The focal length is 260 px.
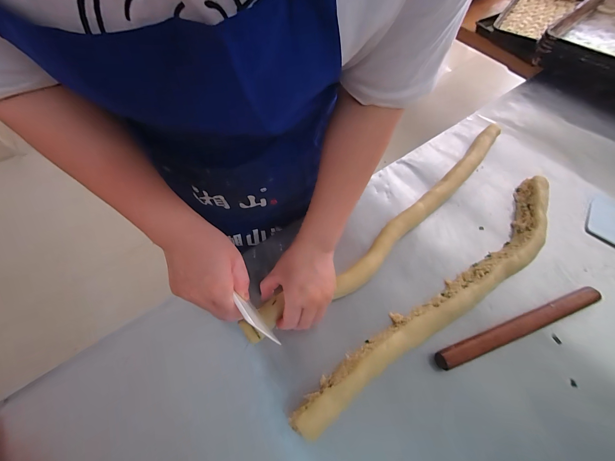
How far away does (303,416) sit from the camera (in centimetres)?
32.3

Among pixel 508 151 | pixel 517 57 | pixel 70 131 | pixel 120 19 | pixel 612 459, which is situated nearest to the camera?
pixel 120 19

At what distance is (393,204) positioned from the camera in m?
0.520

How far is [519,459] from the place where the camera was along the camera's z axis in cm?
49.3

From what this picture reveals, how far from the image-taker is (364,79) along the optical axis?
275 millimetres

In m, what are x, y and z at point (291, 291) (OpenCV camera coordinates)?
(-0.021, 0.080, 0.345)

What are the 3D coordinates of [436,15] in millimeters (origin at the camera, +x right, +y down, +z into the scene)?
(102, -171, 210)

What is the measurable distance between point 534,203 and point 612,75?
509mm

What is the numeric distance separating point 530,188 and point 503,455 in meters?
0.524

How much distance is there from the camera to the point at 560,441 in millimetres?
452

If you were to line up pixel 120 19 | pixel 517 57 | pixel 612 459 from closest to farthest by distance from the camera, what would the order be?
1. pixel 120 19
2. pixel 612 459
3. pixel 517 57

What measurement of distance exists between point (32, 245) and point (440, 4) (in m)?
2.495

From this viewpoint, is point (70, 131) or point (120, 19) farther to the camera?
point (70, 131)

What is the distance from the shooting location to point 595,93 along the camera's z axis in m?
0.688

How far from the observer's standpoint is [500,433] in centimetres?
52.1

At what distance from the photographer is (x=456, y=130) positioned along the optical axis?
627 millimetres

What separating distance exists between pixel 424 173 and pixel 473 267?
8.66 inches

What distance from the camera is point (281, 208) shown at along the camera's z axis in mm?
469

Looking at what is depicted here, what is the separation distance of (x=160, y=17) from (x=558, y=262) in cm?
64.3

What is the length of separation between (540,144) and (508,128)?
0.078m

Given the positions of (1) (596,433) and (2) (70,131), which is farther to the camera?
(1) (596,433)

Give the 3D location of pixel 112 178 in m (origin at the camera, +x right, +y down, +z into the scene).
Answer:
(-0.205, -0.054, 0.278)
